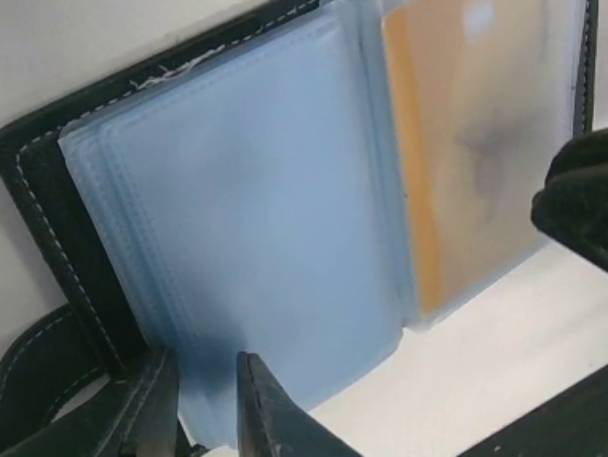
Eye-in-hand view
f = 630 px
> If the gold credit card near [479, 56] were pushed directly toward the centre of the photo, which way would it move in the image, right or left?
left
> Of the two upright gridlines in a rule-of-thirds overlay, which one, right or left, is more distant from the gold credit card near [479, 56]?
left
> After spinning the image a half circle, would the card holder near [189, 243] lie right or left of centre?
right
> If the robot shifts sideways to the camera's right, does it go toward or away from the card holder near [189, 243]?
away from
